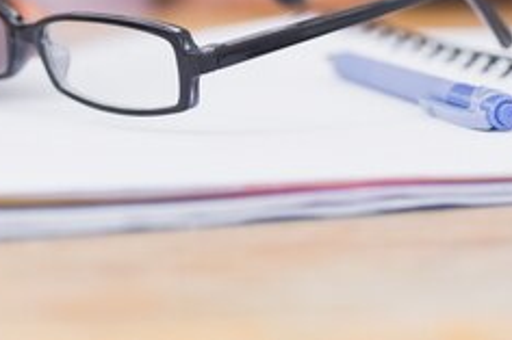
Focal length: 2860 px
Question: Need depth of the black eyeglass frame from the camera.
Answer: Roughly 86.4 cm.

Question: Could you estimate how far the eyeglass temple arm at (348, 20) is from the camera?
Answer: Roughly 88.2 cm.

